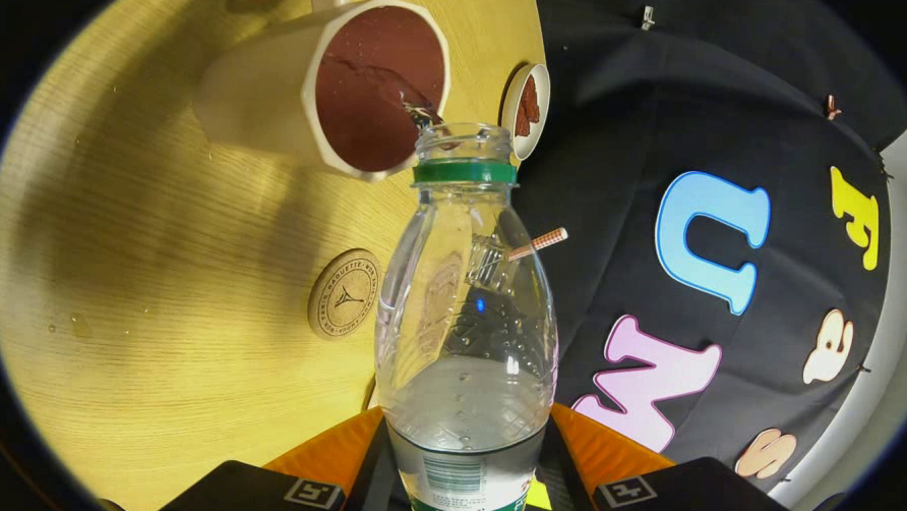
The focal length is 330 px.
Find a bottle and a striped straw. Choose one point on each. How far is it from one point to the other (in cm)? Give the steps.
Bottle: pixel (465, 307), depth ~ 9.2 cm
Striped straw: pixel (519, 253), depth ~ 9.5 cm
Difference across the image ~ 2.3 cm
Depth difference = 9.5 - 9.2 = 0.3 cm
Distance = sqrt(difference across the image**2 + depth difference**2) = sqrt(2.3**2 + 0.3**2) = 2.3 cm
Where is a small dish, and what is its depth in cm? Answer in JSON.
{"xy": [532, 70], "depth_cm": 45.3}
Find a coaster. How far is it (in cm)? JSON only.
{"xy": [343, 297], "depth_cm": 27.6}
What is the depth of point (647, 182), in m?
0.631
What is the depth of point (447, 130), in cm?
8.9
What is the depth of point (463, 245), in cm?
9.2
